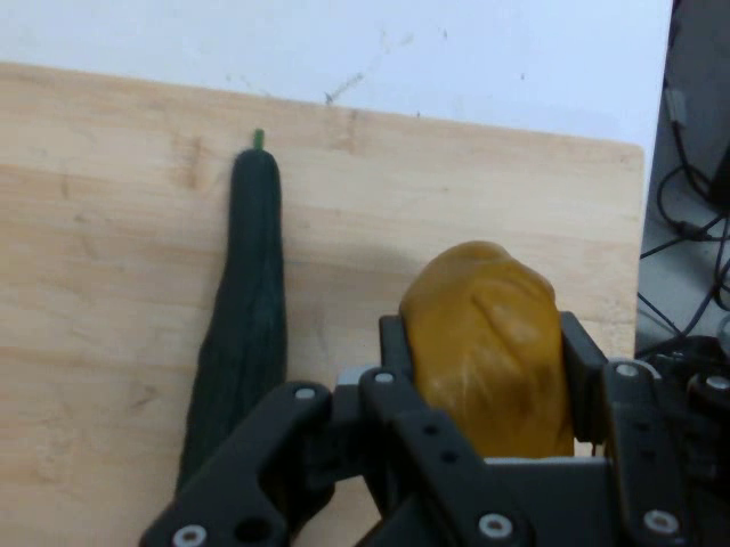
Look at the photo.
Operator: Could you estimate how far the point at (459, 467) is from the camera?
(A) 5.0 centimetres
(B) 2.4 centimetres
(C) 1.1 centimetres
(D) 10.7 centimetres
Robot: D
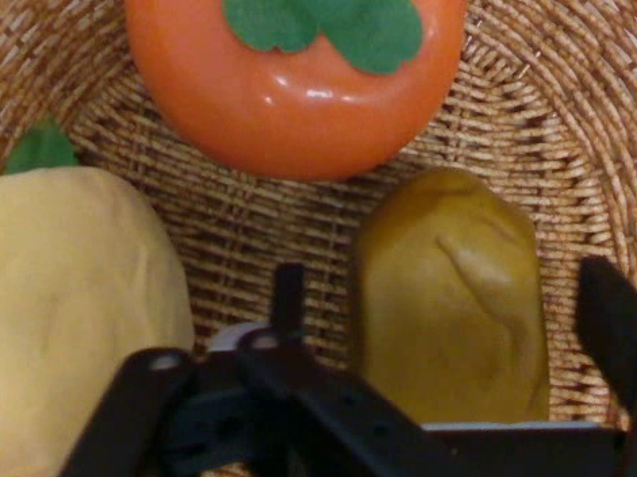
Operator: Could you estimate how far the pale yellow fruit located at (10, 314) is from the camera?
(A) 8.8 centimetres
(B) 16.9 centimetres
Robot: B
